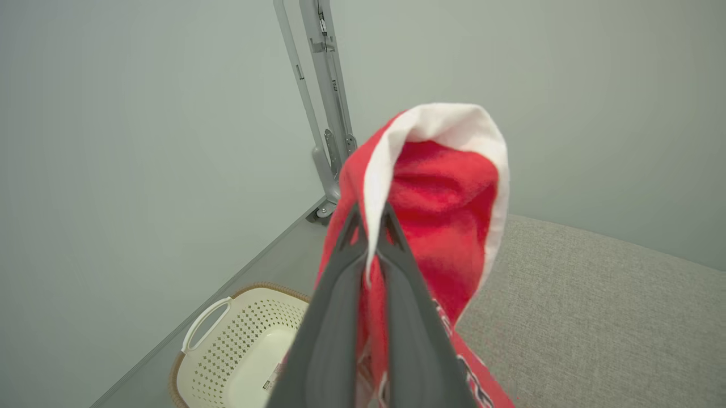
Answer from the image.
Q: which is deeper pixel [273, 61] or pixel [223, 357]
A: Pixel [273, 61] is the farther one.
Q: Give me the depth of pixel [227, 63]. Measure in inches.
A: The camera is 22.4 inches from pixel [227, 63].
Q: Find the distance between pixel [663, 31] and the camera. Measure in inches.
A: 13.7 inches from the camera.
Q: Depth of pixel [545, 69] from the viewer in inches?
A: About 18.3 inches from the camera.
